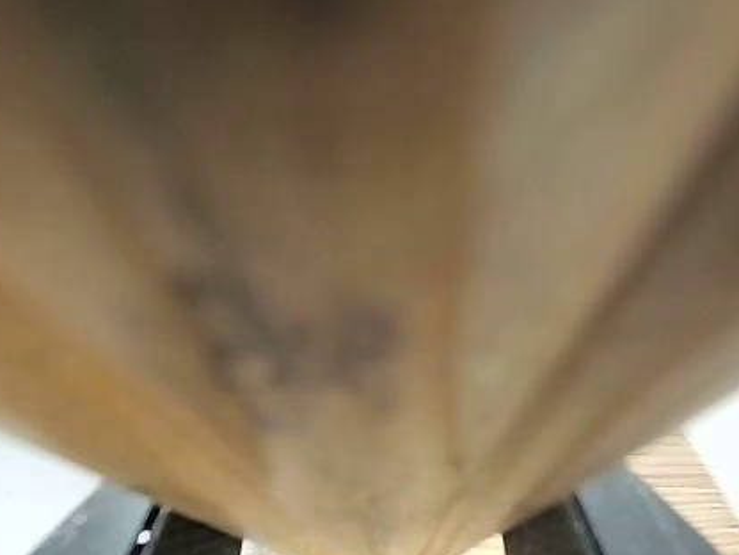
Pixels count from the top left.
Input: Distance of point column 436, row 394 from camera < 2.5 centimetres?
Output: nope
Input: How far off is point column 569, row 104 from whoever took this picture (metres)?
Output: roughly 0.034 metres
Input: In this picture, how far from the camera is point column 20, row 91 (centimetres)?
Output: roughly 3.2 centimetres
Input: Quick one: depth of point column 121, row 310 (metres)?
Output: roughly 0.042 metres
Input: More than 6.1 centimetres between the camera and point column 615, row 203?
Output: nope
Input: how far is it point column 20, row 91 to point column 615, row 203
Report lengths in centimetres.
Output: roughly 3.6 centimetres
